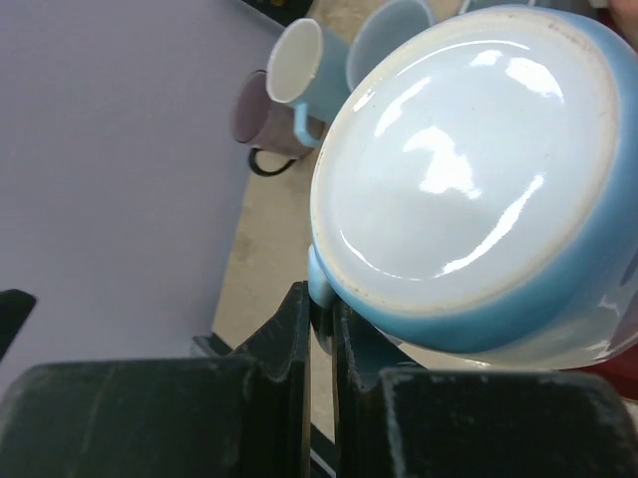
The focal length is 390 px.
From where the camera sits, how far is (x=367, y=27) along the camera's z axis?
1.083ft

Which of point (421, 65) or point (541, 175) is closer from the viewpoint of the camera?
point (541, 175)

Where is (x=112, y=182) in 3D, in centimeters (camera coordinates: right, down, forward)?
(-28.9, -8.4, 52.3)

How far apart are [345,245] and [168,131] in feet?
1.764

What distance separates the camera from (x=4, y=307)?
0.184 m

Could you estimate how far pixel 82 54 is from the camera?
1.537 feet

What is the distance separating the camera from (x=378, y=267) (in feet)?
0.281

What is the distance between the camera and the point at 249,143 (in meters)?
0.464

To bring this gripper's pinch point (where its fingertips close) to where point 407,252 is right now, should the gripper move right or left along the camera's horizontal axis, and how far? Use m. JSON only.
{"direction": "right", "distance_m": 0.018}

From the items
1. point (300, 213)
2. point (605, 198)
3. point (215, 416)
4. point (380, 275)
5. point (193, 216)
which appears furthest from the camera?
point (193, 216)

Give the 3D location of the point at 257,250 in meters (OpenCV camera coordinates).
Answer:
(-0.101, 0.008, 0.574)

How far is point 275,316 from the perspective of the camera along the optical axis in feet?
0.352

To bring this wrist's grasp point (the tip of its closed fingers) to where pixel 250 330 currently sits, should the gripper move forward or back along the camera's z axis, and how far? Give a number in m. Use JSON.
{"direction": "forward", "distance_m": 0.414}

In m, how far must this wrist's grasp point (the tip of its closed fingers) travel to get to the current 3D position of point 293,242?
0.371

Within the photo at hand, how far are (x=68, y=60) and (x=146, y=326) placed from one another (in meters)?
0.375

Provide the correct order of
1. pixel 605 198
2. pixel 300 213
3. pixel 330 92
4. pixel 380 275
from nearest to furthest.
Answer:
pixel 605 198
pixel 380 275
pixel 330 92
pixel 300 213

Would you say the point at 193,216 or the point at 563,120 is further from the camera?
the point at 193,216

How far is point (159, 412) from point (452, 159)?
0.068m

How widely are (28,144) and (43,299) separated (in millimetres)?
197

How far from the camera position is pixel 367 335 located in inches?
3.64

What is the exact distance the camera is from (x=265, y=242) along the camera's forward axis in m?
0.561

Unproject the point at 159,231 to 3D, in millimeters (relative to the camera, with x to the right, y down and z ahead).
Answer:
(-249, -20, 579)

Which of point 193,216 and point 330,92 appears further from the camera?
point 193,216

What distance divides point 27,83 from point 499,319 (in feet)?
1.853

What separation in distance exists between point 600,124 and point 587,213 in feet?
0.049

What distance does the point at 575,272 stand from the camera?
0.065m

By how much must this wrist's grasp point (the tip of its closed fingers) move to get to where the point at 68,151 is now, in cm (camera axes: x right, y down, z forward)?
(-32.2, -13.4, 33.5)
